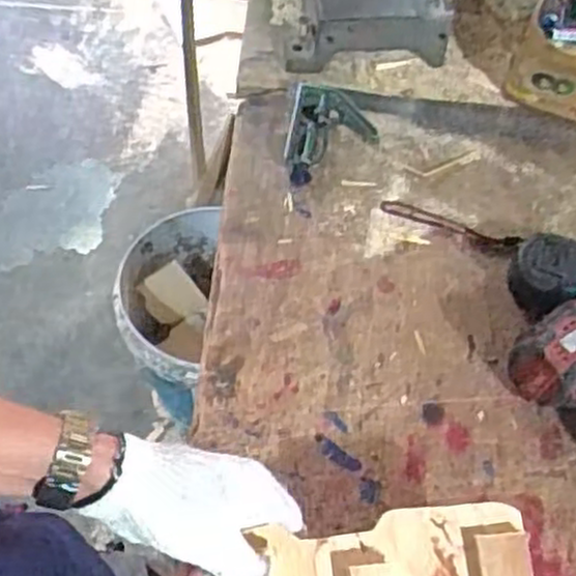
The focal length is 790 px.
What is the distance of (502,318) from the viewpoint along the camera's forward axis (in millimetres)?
655

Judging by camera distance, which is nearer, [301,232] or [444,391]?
[444,391]

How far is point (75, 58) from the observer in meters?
1.730

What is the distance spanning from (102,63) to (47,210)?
37.9 cm

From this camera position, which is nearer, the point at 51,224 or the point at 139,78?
the point at 51,224

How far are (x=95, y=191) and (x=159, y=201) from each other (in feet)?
0.450

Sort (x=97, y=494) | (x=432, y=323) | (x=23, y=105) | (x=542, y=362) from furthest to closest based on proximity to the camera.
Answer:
(x=23, y=105) → (x=432, y=323) → (x=542, y=362) → (x=97, y=494)

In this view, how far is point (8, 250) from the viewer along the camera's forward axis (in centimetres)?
152.3

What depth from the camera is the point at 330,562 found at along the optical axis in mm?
491

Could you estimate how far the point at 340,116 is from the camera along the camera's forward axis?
29.61 inches

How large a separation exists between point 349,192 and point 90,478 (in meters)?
0.385

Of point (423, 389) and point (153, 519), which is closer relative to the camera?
point (153, 519)

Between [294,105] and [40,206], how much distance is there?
0.951 meters

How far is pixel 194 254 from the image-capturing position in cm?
128.9

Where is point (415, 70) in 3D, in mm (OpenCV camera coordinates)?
(124, -211, 787)

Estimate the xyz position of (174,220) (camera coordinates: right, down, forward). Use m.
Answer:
(-0.177, -0.105, 1.226)

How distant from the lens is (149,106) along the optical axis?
1.681 metres

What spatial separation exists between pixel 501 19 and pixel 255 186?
0.319 metres

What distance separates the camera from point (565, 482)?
1.921 feet

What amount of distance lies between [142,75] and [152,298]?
0.665m

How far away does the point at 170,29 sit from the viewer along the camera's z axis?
1714 mm

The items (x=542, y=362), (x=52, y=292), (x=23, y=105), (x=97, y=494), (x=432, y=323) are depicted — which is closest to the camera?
(x=97, y=494)

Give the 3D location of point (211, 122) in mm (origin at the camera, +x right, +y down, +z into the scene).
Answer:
(-160, -344, 1658)
